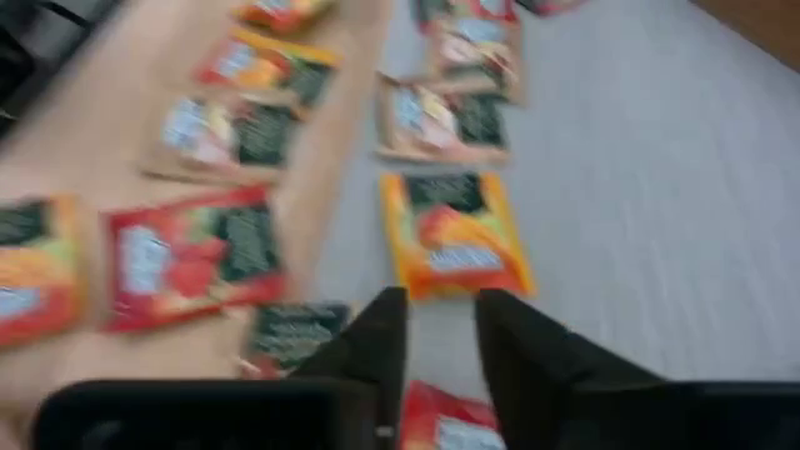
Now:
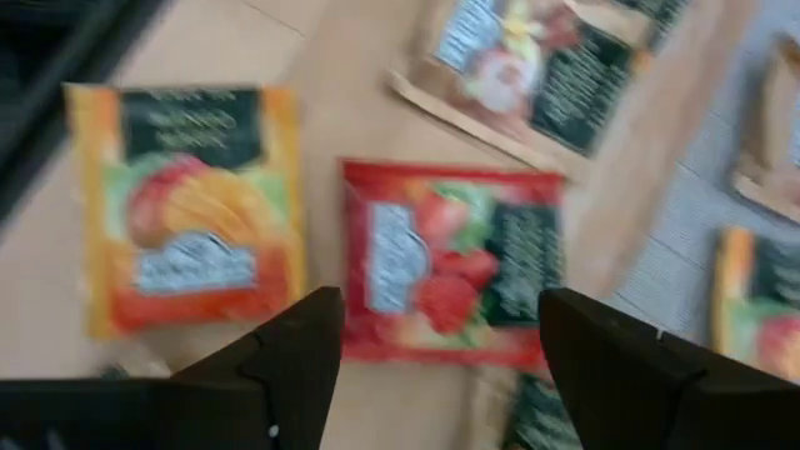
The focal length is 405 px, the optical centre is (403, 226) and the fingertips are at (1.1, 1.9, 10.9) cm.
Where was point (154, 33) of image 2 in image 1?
out of view
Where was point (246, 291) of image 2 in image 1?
[35, 314]
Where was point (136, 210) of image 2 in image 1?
out of view
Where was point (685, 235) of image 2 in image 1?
[361, 189]
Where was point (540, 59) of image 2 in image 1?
[232, 128]
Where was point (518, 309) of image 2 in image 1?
[249, 266]
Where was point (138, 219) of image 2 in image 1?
out of view
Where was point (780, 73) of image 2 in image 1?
[388, 92]
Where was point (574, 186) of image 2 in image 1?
[279, 187]
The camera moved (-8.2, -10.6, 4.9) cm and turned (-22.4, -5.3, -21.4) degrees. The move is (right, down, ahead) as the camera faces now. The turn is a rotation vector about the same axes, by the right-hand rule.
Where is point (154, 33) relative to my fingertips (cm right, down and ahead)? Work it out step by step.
Same point in image 1: out of view, so can't triangulate
Depth by eye: about 13.6 cm
Right of the camera: about -8.5 cm
Down from the camera: about -6.6 cm
From the fingertips = (right, down, depth) - fingertips = (-8.5, -6.6, 13.6) - (1.1, 1.9, 10.9) = (-9.6, -8.5, 2.7) cm
Between the fingers? no
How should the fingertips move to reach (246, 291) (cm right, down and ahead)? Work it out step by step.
Same point in image 1: (35, 314)
Lens distortion: small
With the camera's turn undone = (35, 314) rotated by (22.4, 5.3, 21.4) degrees = (103, 25)
Disparity in y = 25 - 291 = -266 px
Pixels from centre = 25 - 226 = -201 px
Depth = (focal length * move down - pixels from centre * move ahead) / disparity = (405 * (-10.6) - (-201) * 4.9) / (-266) = (-4293 - (-984.9)) / (-266) = -3308.1 / (-266) = 12.4 cm
Right of the camera = (x - centre x) * depth / focal length = (246 - 403) * 12.4 / 405 = -4.8 cm
Down from the camera = (y - centre y) * depth / focal length = (291 - 226) * 12.4 / 405 = 2.0 cm
From the fingertips = (right, down, depth) - fingertips = (-4.8, 2.0, 12.4) - (1.1, 1.9, 10.9) = (-5.9, 0.1, 1.5) cm
Between the fingers? no
